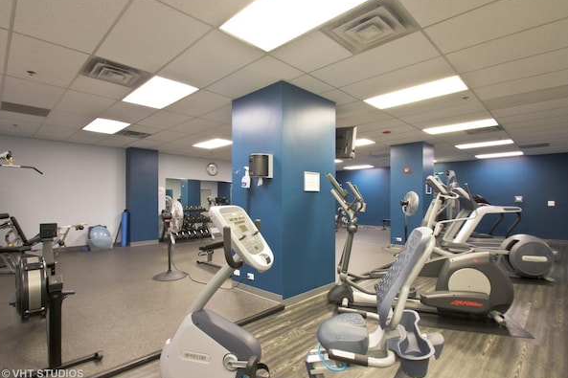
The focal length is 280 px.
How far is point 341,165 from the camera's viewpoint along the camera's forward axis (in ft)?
36.1

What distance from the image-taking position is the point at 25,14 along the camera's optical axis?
80.9 inches

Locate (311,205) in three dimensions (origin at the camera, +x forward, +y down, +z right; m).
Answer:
(3.70, 0.21, 0.36)

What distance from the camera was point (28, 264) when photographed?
1.98 meters

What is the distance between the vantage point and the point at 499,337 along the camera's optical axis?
266 cm

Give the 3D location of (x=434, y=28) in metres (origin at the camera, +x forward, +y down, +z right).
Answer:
(2.34, -1.31, 1.23)

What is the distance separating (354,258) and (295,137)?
354 cm

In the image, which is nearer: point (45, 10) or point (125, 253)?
point (45, 10)

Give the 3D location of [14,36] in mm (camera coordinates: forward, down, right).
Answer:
(2324, -1292, -2286)

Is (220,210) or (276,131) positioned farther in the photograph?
(276,131)

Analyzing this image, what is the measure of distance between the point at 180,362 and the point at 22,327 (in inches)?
92.6

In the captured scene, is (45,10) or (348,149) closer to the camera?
(45,10)

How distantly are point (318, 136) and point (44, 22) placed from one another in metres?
2.94

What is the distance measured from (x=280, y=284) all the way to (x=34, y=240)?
480 centimetres

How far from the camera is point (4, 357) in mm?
2171

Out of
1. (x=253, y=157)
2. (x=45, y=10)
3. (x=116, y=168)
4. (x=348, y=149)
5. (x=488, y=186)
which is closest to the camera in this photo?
(x=45, y=10)

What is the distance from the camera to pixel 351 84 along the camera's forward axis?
348 centimetres

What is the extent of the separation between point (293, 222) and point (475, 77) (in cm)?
271

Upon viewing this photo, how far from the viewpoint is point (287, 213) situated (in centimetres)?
339

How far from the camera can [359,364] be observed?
1.14m

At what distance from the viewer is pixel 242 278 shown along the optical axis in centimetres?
378

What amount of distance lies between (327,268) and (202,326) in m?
2.60

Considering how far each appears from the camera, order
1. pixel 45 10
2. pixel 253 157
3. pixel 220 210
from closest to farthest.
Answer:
pixel 220 210 < pixel 45 10 < pixel 253 157
